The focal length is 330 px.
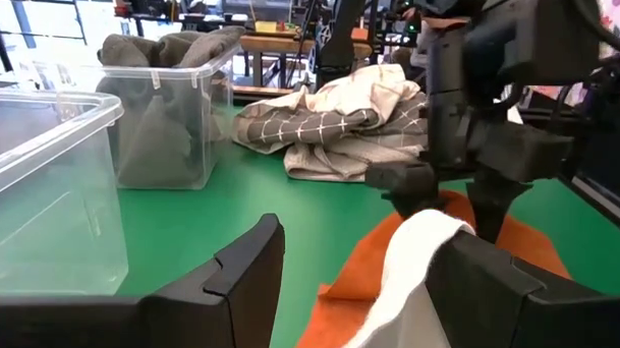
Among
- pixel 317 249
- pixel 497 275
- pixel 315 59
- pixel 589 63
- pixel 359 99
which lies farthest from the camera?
pixel 315 59

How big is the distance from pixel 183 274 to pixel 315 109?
0.353m

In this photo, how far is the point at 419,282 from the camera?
0.086 m

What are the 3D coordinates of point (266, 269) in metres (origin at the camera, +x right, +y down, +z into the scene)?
(-0.011, 0.023, 0.080)

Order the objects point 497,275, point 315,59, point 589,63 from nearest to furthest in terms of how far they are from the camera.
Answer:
point 497,275 < point 589,63 < point 315,59

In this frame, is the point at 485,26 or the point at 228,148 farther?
the point at 228,148

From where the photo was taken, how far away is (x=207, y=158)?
0.432 metres

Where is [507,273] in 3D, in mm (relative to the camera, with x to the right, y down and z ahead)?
(40, 20, 64)

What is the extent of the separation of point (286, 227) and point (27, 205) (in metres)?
0.229

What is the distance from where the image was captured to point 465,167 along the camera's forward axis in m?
0.255

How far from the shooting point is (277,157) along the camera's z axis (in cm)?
52.7

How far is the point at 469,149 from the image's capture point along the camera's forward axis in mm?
248

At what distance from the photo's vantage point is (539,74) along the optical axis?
195 mm

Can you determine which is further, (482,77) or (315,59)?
(315,59)

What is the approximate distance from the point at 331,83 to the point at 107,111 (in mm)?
427

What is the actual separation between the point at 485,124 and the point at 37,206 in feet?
0.973

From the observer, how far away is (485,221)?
0.909 feet

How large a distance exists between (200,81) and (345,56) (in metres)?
0.396

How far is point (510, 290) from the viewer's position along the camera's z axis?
0.060 meters

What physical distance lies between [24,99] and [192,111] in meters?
0.159

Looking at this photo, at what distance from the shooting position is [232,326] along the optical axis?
0.199 ft

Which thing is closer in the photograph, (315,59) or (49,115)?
(49,115)

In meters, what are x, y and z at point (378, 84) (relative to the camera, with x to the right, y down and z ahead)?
(0.108, -0.141, 0.519)
